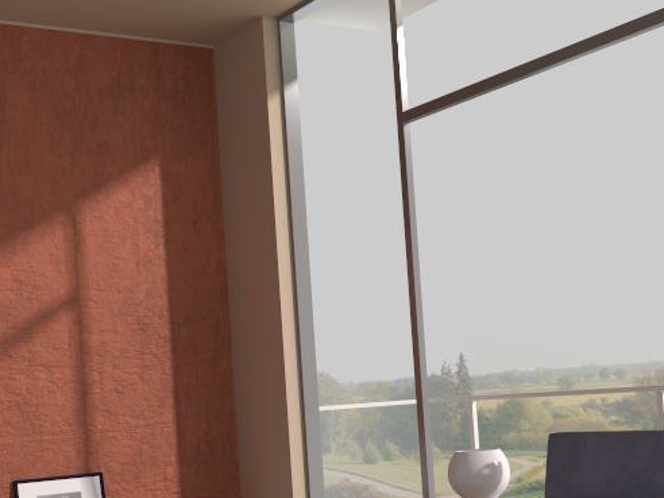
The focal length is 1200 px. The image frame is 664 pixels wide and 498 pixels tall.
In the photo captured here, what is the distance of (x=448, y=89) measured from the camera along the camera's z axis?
2350cm

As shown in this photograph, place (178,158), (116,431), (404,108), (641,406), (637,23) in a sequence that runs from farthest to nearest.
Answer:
(641,406) → (178,158) → (116,431) → (404,108) → (637,23)

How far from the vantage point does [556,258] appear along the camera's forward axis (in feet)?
75.0

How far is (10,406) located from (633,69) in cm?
1908

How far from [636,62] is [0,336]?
1904 centimetres

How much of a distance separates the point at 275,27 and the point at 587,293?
17146 millimetres

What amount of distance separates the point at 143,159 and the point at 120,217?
0.35 m

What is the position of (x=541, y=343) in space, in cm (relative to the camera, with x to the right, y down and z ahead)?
(402, 181, 2272)

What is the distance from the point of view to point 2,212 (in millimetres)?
6144

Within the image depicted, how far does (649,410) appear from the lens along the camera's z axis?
22.3m

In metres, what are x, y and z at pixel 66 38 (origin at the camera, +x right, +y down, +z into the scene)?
(-1.39, -1.10, 6.47)

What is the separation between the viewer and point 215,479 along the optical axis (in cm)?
655

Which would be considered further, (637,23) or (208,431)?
(208,431)

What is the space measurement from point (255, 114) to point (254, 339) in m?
1.21

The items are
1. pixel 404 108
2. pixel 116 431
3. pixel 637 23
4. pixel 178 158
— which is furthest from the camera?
pixel 178 158

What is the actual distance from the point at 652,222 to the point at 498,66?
4222mm

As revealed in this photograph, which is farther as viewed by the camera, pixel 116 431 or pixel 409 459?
pixel 409 459

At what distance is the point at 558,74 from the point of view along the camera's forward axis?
2325 cm

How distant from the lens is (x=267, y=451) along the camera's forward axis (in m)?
6.36

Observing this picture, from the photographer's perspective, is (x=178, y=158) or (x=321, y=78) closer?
(x=178, y=158)

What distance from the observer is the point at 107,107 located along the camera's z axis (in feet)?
21.4

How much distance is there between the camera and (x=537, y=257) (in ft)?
75.2

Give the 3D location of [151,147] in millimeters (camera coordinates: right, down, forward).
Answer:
(-978, -546, 6636)
